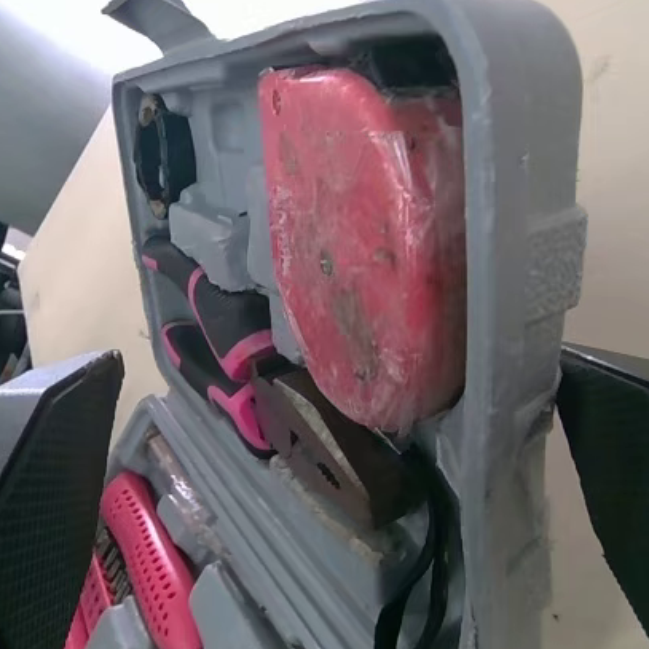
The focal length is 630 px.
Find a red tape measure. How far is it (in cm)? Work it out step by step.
Pixel: (357, 228)
Edge pixels: (358, 74), (376, 429)
Size in pixels = √((376 - 358)² + (429 - 74)²) = 355 px
Physical size ≈ 5.3 cm
Depth = focal length × physical size / size in pixels = 630 × 5.3 / 355 = 9.4 cm
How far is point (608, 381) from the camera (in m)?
0.08
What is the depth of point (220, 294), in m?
0.17
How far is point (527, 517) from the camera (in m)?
0.09
